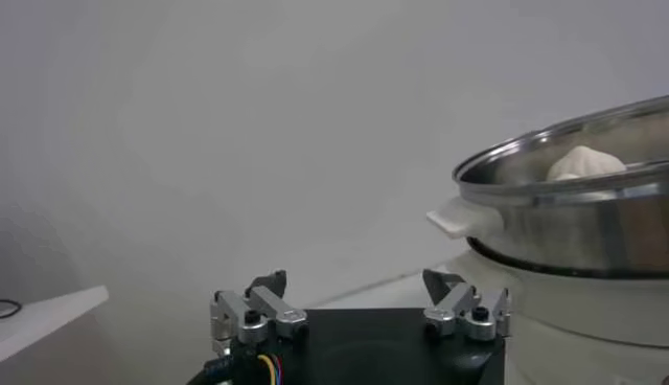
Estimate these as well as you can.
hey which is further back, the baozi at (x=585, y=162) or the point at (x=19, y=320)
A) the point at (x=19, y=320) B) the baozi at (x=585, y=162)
A
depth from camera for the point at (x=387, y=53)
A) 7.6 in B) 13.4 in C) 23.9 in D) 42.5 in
C
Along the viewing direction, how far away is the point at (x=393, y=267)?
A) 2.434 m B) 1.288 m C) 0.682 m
C
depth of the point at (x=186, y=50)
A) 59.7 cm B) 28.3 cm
A
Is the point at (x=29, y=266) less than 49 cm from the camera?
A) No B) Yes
A
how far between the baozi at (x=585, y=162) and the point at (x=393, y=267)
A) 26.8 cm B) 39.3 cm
B
